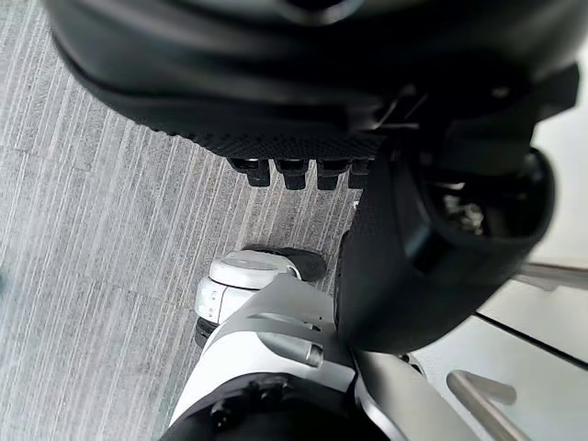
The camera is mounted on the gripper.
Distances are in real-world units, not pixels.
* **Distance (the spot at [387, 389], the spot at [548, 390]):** 10.0 cm
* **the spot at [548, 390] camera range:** 12.3 cm
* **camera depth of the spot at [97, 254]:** 62.7 cm
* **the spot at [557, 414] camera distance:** 11.6 cm
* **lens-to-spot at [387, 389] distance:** 8.0 cm
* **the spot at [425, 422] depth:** 7.5 cm
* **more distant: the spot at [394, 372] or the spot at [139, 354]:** The spot at [139, 354]
